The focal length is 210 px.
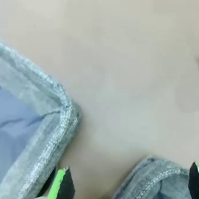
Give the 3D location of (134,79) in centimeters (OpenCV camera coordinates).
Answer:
(4.3, -2.5, 26.3)

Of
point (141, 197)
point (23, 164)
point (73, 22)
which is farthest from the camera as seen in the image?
point (73, 22)

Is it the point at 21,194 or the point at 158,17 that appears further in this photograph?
the point at 158,17

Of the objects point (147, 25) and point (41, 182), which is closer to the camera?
point (41, 182)

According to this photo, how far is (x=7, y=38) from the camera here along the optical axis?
0.27 meters

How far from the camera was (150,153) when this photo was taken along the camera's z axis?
0.803 ft

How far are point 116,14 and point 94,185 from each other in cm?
22.3

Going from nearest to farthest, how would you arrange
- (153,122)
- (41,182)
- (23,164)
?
(41,182) → (23,164) → (153,122)

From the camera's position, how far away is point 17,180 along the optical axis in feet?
0.74

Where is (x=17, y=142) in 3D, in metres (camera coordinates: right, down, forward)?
(-0.097, 0.049, 0.237)

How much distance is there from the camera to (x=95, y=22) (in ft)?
0.91

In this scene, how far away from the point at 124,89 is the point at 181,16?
0.474 ft

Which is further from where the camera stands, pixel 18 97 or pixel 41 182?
pixel 18 97

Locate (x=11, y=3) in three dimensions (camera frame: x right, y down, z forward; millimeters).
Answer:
(-134, -145, 284)

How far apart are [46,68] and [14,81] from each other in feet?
0.14

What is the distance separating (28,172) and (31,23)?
0.634 feet

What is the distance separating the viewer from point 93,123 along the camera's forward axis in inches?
9.88

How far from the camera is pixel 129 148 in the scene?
0.24 metres

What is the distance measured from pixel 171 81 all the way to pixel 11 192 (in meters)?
0.24

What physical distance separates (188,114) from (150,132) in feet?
0.18

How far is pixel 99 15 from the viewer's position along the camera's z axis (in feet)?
0.92

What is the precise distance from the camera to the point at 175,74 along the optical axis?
26.6 cm

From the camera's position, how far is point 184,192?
0.720ft
